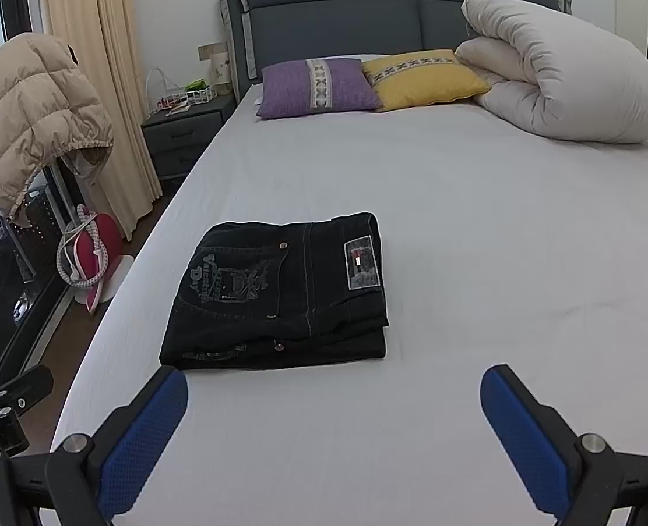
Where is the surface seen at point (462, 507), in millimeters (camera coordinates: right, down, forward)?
(112, 201, 229)

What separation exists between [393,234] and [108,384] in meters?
0.440

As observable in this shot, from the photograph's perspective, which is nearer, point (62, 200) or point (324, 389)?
point (324, 389)

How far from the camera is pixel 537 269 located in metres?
0.450

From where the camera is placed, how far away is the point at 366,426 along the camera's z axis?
0.990 ft

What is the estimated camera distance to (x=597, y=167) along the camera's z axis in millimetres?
739

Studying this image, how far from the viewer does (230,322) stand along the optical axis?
38.9 cm

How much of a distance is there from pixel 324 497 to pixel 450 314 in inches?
9.78

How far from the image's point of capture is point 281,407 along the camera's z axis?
32.3cm

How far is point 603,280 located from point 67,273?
1625mm

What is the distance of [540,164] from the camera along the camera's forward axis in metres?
0.732

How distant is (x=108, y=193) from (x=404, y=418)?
5.249ft

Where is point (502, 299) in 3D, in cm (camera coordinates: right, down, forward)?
(22.3, 4.6, 41.2)

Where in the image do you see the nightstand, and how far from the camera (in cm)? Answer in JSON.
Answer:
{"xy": [183, 139], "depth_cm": 168.3}

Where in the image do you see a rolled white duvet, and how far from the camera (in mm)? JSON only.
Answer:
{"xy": [571, 75], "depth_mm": 737}

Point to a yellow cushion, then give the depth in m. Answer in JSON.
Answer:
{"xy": [428, 78], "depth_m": 1.099}

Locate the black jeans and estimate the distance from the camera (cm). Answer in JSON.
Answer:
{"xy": [282, 294], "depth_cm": 42.0}

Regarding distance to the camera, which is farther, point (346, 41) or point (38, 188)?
point (346, 41)

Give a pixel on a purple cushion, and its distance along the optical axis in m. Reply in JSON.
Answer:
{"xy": [317, 87], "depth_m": 1.045}

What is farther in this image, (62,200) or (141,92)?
(141,92)

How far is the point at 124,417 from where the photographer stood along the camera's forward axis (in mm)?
78

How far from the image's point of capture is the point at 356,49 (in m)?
1.642
